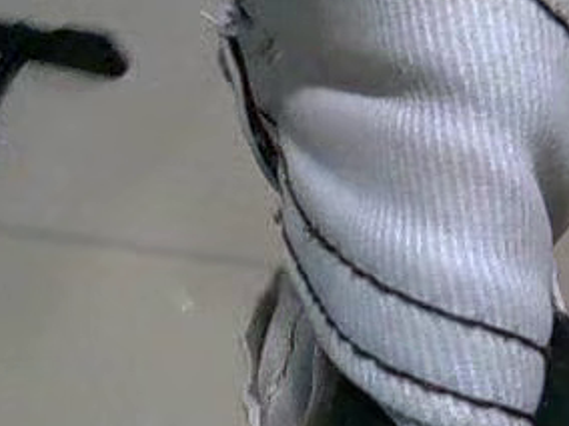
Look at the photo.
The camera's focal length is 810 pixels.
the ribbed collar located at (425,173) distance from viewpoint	6 centimetres
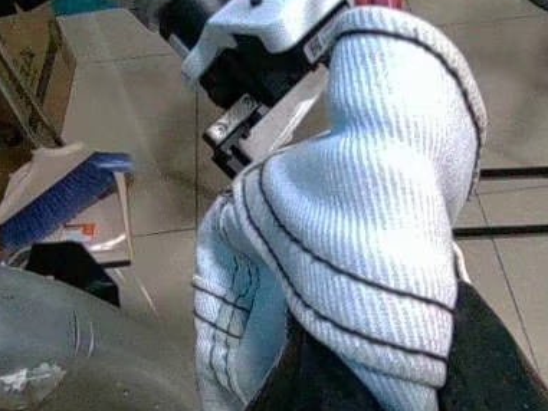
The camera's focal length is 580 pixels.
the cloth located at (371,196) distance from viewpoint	7 centimetres
